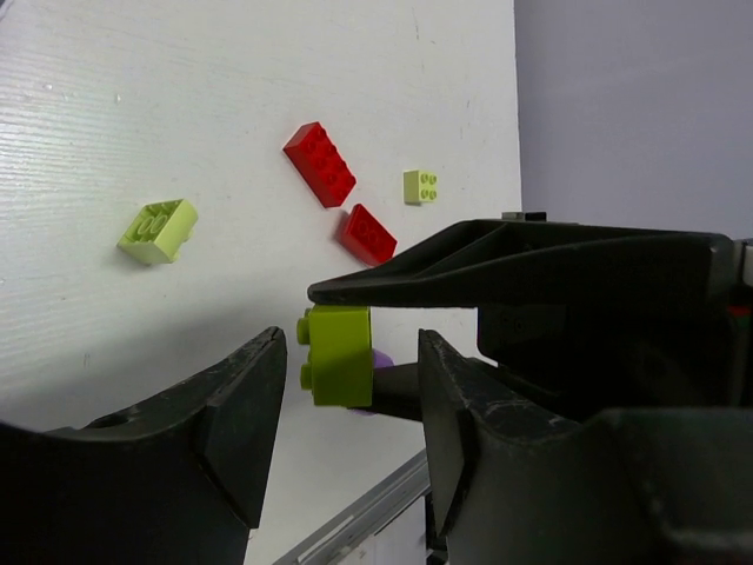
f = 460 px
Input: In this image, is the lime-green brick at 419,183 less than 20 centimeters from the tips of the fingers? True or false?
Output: false
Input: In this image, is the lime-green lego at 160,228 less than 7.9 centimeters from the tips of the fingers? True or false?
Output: false
